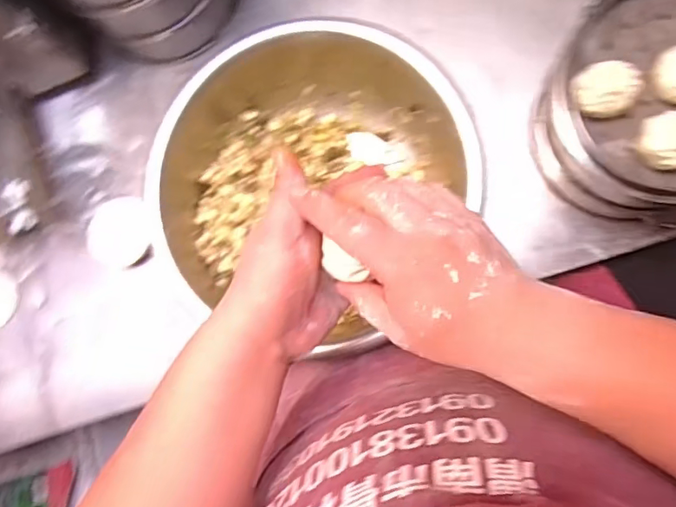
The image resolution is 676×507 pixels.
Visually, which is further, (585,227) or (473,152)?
(585,227)

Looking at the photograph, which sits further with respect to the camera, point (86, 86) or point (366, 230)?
point (86, 86)

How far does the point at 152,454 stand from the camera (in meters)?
0.298

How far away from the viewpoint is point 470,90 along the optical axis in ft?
1.846

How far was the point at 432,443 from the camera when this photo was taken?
306mm

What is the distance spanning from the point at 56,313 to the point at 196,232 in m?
0.236

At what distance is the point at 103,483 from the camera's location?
0.316 metres

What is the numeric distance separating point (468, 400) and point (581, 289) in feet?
0.935

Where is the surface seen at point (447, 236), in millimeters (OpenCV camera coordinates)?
(58, -9, 271)

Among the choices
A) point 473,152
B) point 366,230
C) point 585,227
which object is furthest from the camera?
point 585,227

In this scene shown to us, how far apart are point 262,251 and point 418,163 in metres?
0.314

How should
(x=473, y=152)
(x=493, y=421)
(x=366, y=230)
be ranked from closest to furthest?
1. (x=366, y=230)
2. (x=493, y=421)
3. (x=473, y=152)

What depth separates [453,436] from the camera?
1.005ft

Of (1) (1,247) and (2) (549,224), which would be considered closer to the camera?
(2) (549,224)

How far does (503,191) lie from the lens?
1.843ft

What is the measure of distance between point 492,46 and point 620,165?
0.213 m

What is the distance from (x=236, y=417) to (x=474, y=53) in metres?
0.461

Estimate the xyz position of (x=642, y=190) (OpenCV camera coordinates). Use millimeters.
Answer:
(262, -54, 436)

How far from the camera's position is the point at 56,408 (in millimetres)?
646

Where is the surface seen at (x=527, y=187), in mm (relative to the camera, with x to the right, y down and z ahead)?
(206, -72, 557)

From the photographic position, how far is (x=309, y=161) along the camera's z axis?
567 millimetres

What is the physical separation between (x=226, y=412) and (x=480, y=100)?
429mm

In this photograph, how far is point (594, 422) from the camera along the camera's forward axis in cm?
26.6
